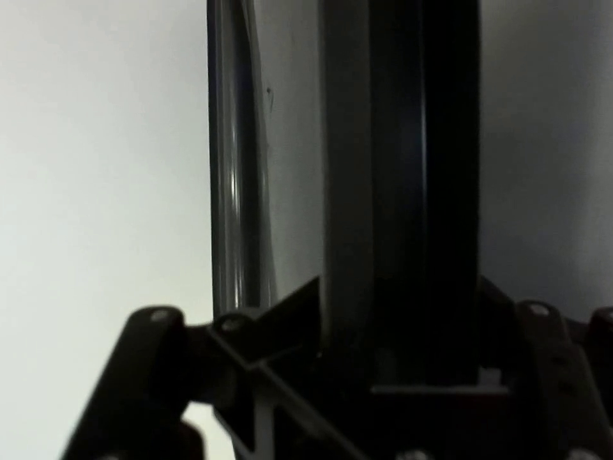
How far does point (355,349) lie from the point of view of this shot? A rough figure will do.
=> 112 mm
In three-dimensional space, how far apart are point (348,114) and point (159,227)? A rough figure will do.
=> 561 mm
How far from point (566,396) is point (355,349)? A rough figure will do.
=> 44 mm
In three-dimensional space, how far apart are point (264,365) and point (593,415)? A rough figure will do.
=> 59 mm
